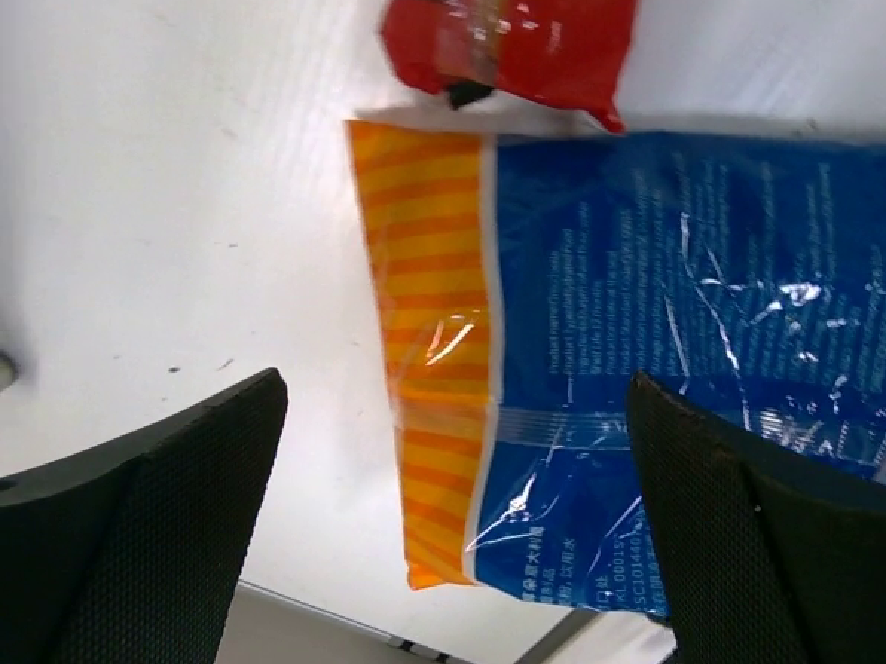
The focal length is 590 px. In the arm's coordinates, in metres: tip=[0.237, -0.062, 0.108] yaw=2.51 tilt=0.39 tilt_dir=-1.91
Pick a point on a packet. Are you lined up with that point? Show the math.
Packet: at (529, 24)
Going straight down, the gripper lands at: (475, 293)
Error right in the picture: about 0.014 m
Error up in the picture: about 0.079 m
Picture right, in the arm's axes = (cos(yaw), sin(yaw)) = (cos(2.51), sin(2.51)) = (-0.807, 0.590)
Picture up, in the arm's axes = (-sin(yaw), cos(yaw)) = (-0.590, -0.807)
Move = error right * picture right + error up * picture up = 0.014 * (-0.807, 0.590) + 0.079 * (-0.590, -0.807) = (-0.058, -0.055) m
Goal = tip + move = (0.237, -0.062) + (-0.058, -0.055) = (0.179, -0.117) m
Length of the move = sqrt((-0.058)^2 + (-0.055)^2) = 0.080 m
Lined up (within 0.02 m)? 0.080 >= 0.02, so no
